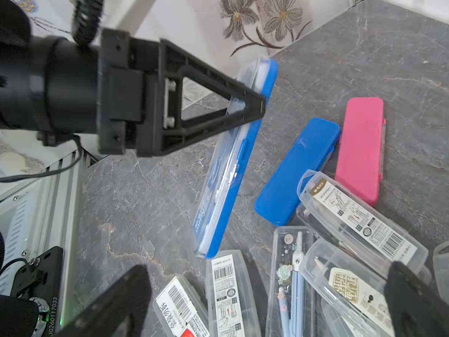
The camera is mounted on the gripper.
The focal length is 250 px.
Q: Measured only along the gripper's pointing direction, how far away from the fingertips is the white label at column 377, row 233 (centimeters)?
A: 11.5 cm.
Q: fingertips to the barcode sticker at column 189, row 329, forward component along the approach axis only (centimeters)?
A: 8.7 cm.
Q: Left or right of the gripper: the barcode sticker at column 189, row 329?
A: Left.
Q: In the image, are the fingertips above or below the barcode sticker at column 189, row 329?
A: Above.
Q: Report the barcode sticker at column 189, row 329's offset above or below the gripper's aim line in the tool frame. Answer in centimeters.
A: Down: 19.3 cm.
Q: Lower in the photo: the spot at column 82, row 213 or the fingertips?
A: The fingertips.
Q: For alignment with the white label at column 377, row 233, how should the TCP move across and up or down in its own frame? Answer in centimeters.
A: Right: 10.8 cm / down: 9.5 cm.
